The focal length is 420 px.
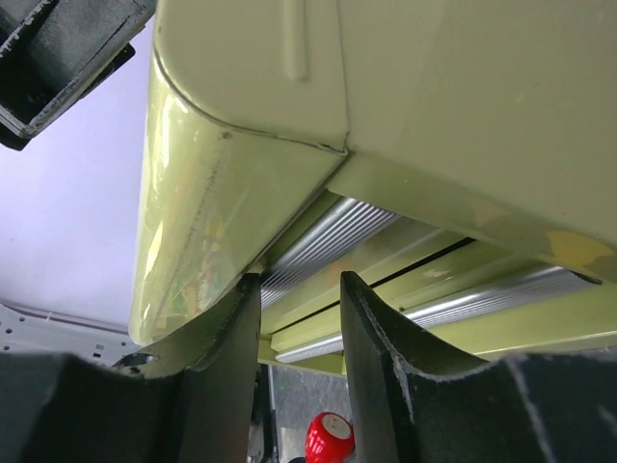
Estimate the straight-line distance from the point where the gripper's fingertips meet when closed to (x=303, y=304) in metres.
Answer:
0.082

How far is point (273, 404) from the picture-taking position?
50.7cm

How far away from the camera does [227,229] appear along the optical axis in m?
0.099

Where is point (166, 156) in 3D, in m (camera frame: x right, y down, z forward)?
(-0.026, -0.014, 0.077)

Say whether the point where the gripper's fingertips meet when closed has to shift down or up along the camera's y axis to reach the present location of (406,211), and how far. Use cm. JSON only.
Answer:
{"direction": "up", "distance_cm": 2.1}

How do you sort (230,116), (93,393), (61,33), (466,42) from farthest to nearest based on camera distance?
(61,33) > (466,42) > (230,116) > (93,393)

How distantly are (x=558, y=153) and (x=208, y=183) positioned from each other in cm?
7.6

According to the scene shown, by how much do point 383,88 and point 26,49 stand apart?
14.1cm

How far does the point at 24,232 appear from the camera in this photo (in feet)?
2.323

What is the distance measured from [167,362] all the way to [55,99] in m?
0.131

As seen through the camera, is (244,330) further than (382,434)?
Yes

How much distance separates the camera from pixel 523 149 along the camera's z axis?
0.088 m

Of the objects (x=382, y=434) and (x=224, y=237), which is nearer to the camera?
(x=382, y=434)

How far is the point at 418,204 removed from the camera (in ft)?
0.273

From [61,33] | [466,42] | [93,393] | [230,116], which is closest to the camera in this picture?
[93,393]

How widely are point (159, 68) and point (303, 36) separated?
0.084ft

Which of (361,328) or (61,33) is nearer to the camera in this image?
(361,328)

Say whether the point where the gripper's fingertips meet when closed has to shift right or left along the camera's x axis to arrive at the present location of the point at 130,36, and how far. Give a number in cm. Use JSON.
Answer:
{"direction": "left", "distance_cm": 5.7}

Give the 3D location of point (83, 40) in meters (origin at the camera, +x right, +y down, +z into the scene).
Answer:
(-0.078, -0.066, 0.142)

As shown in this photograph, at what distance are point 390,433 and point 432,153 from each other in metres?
0.048

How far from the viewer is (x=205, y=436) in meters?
0.065

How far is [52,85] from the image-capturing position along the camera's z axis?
15.8 cm

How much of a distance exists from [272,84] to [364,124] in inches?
0.68

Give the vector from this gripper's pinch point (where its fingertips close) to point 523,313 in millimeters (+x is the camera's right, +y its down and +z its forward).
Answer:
(100, 20, 39)

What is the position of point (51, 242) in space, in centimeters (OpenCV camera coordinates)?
(-45.3, 2.0, 72.6)

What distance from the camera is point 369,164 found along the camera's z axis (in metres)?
0.074

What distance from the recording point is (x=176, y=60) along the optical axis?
0.062 meters
